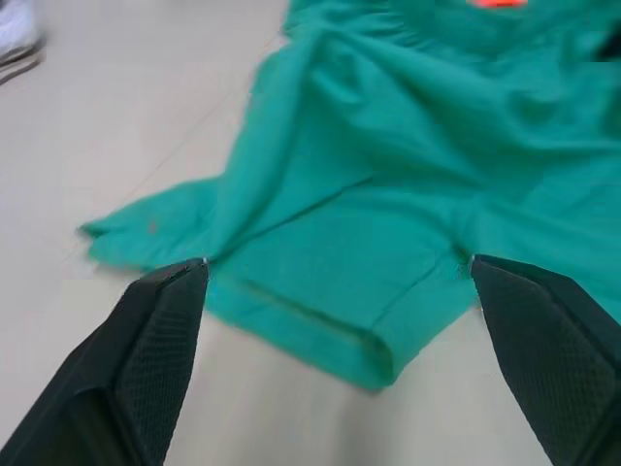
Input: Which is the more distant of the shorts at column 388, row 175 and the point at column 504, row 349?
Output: the shorts at column 388, row 175
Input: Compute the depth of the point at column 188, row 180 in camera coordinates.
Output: 27.8 cm
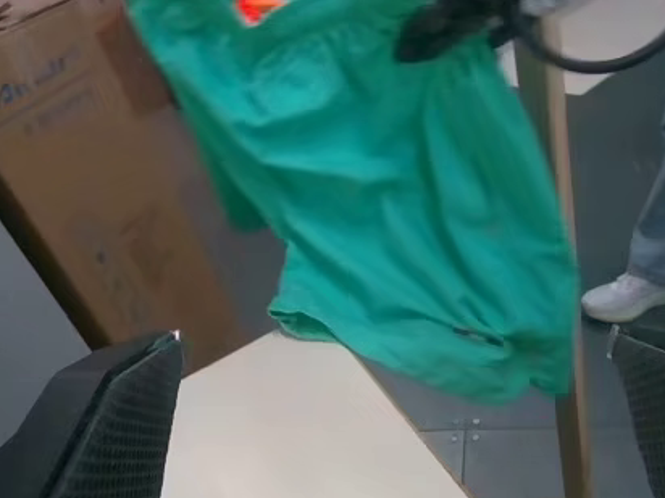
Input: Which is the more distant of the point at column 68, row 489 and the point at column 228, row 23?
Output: the point at column 228, row 23
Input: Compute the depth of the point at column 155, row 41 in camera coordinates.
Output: 38.5 cm
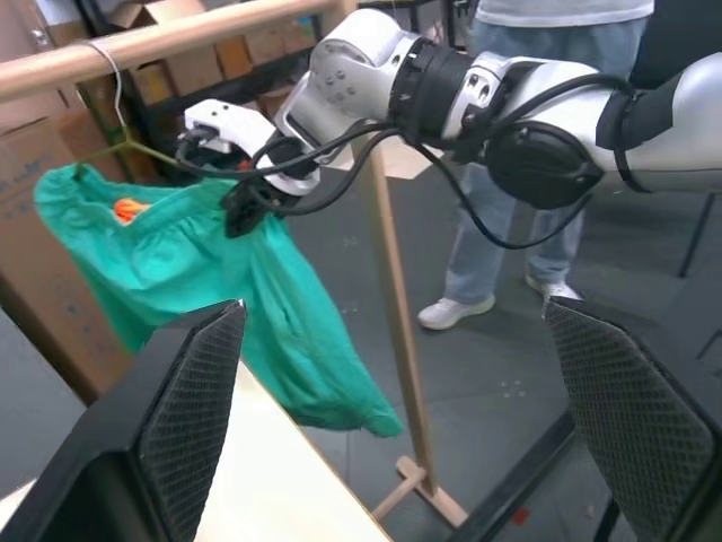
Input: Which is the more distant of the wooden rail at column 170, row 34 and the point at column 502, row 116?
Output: the wooden rail at column 170, row 34
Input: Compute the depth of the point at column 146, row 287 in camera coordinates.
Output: 42.0 cm
